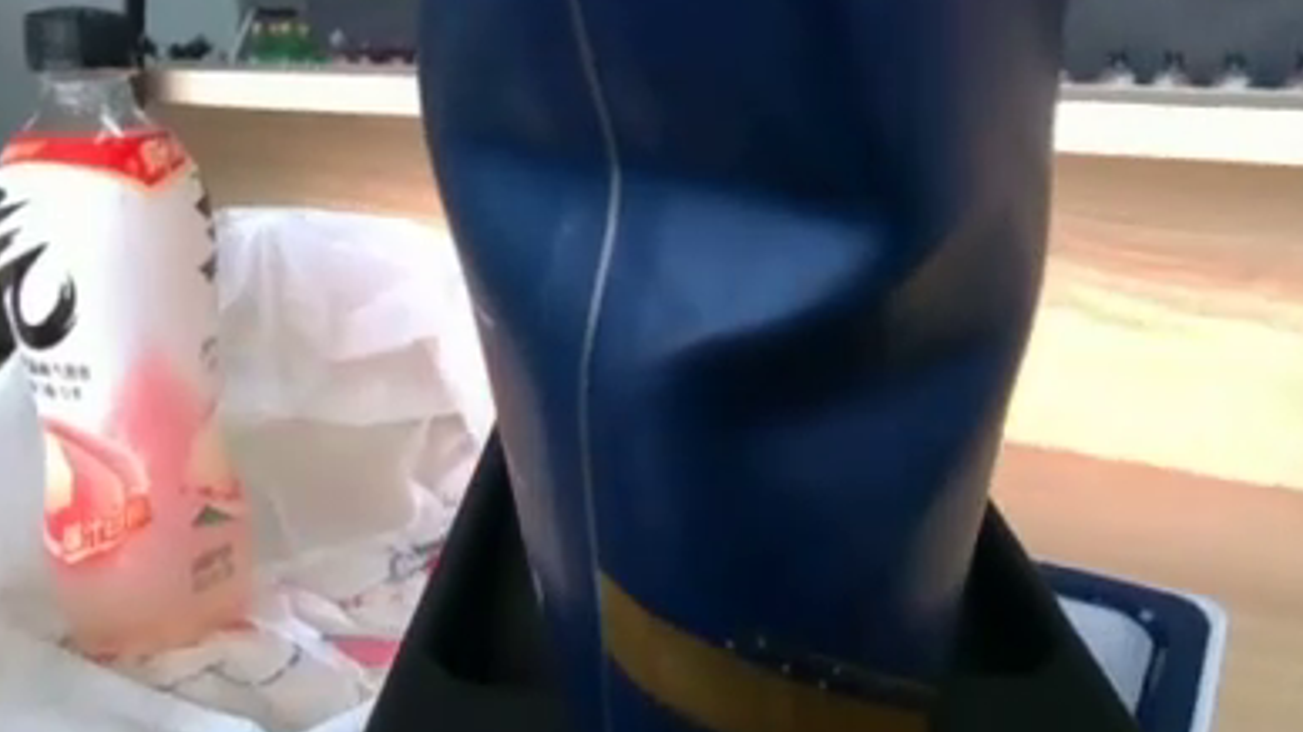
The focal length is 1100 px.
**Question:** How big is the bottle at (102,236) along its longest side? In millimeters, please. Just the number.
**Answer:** 214

